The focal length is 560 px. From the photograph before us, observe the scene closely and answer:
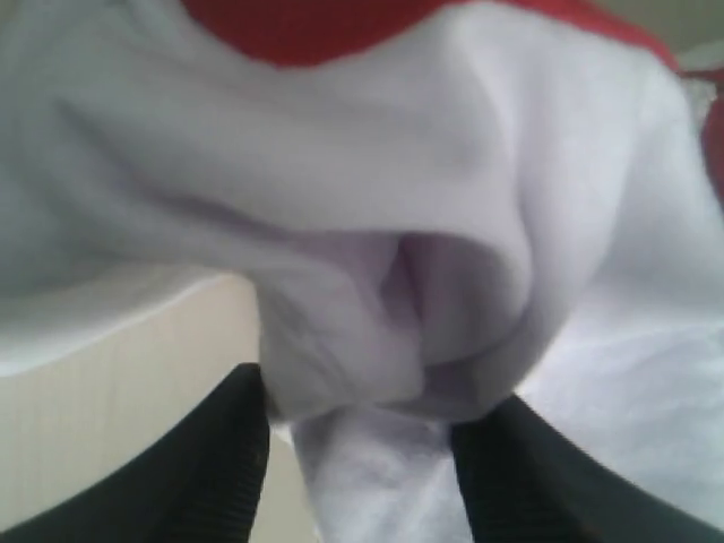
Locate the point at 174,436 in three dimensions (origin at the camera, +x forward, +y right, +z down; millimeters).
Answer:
(86, -28, 29)

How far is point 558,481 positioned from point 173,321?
0.137m

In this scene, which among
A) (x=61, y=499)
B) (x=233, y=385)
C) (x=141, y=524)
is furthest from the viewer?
(x=61, y=499)

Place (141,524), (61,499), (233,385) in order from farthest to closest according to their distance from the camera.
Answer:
(61,499) > (233,385) > (141,524)

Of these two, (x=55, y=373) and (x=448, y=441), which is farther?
(x=55, y=373)

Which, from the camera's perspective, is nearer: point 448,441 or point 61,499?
point 448,441

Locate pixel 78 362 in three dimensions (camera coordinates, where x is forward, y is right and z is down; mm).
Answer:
(177, -88, 35)

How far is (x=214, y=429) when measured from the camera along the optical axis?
0.287ft

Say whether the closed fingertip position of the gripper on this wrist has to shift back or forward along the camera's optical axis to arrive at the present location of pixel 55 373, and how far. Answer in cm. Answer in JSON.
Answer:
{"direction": "forward", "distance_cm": 5.5}

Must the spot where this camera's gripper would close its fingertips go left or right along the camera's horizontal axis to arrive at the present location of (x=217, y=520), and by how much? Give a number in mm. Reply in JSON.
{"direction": "left", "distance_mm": 22}

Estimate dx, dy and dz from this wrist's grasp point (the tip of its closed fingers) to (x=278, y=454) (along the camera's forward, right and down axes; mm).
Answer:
(53, -27, 30)

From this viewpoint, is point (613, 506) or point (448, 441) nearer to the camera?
point (613, 506)

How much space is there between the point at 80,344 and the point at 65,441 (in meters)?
0.029

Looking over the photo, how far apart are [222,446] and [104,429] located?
0.108 metres

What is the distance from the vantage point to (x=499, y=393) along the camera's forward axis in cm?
10.2

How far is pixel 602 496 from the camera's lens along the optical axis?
0.071 m

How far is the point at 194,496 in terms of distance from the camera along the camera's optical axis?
0.070m

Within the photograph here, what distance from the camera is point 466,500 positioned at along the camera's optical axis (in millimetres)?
109

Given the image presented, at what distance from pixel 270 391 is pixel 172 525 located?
0.163 ft

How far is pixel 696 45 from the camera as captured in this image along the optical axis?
207mm

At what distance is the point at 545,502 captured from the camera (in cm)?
7.0

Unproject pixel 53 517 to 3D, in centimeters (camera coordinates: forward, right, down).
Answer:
(6.4, -3.5, 3.1)

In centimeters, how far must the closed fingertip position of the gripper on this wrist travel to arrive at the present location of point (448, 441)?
1.9

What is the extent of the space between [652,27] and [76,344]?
22.8cm

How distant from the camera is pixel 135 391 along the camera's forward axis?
17.4 centimetres

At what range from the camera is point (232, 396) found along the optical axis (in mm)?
98
